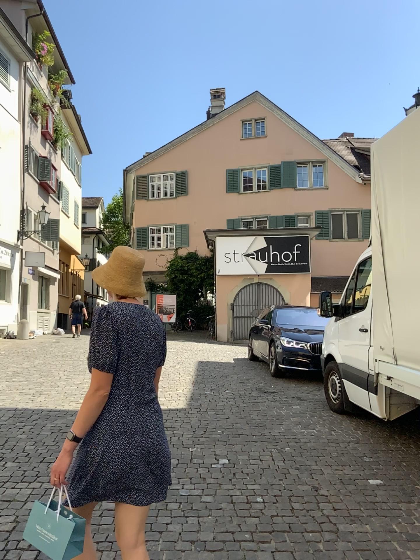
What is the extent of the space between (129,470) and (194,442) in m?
2.99

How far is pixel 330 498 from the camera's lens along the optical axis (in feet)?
11.8

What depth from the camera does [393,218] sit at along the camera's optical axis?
4.39 meters

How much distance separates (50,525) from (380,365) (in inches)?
140

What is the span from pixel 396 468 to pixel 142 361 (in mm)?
3254

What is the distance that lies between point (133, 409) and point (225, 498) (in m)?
2.02

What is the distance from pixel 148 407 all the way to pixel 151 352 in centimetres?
23

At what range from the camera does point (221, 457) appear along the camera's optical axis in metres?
4.36

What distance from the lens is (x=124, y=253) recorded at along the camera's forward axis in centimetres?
204

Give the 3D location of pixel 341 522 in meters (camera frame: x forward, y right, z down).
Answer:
(3.22, 0.90, 1.69)

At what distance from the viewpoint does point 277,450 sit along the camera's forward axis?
179 inches

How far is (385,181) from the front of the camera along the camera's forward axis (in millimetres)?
4434

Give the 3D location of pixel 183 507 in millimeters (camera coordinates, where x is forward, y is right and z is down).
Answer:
(3391, -197, 1663)

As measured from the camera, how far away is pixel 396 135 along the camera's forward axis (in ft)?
14.3

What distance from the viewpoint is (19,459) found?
3969 millimetres

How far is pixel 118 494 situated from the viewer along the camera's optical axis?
1938mm

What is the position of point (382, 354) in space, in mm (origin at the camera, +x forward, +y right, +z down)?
(4508, 1659, 733)
